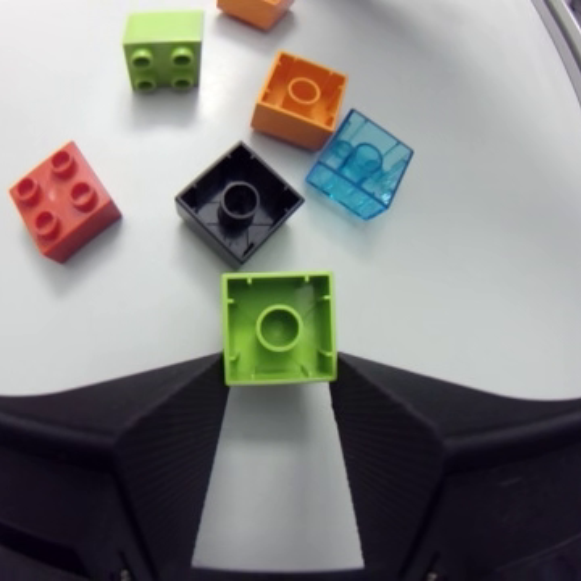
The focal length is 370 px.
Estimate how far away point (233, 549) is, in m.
0.12
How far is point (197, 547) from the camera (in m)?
0.11
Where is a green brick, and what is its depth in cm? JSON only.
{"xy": [162, 39], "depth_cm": 11.5}
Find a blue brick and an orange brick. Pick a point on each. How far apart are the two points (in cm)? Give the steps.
Blue brick: at (360, 168), depth ≈ 13.5 cm
Orange brick: at (302, 91), depth ≈ 14.0 cm
Gap across the image ≈ 4.1 cm
Depth gap = 14.0 − 13.5 = 0.5 cm
Straight-line distance = √(gap across the image² + depth gap²) = √(4.1² + 0.5²) = 4.1 cm
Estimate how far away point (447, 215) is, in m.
0.16
